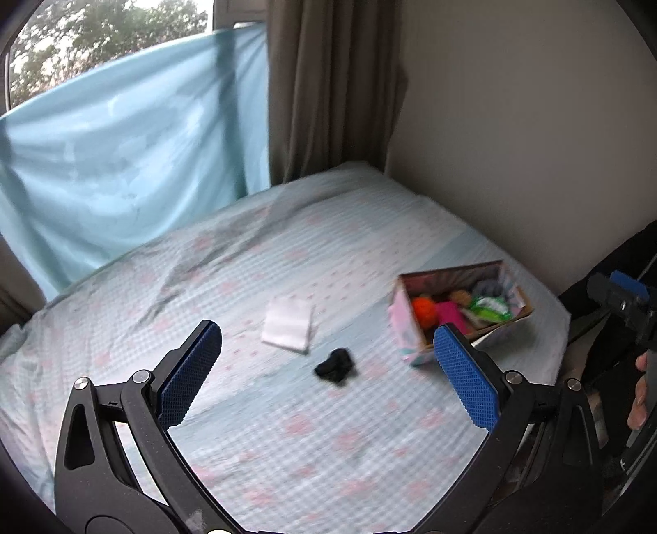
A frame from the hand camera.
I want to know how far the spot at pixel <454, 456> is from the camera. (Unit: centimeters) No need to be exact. 33 cm
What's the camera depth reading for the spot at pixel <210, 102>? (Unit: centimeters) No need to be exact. 66 cm
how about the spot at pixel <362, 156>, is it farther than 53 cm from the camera Yes
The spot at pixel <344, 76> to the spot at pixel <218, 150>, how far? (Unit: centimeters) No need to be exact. 54 cm
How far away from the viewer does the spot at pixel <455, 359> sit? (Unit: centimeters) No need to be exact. 9 cm
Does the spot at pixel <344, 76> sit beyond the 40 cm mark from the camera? Yes
